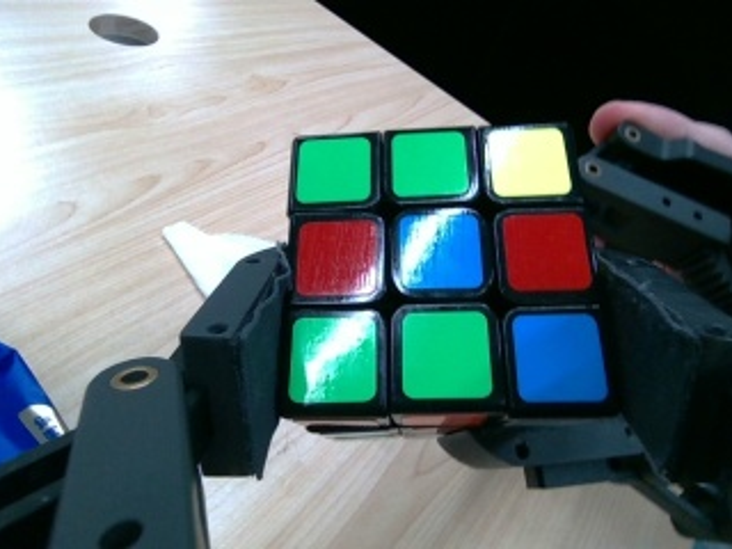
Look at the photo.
How far from the camera would you say point x=60, y=88 is?
Answer: 33.2 cm
Which is further off, point x=195, y=122 or point x=364, y=337?
Answer: point x=195, y=122
ok so point x=248, y=44 and point x=341, y=321, which one is further away from the camera in this shot
Answer: point x=248, y=44
Which is further off, point x=488, y=380 or point x=46, y=177?
Answer: point x=46, y=177
So how far is point x=248, y=44 from point x=341, y=321?
Answer: 43.7 cm
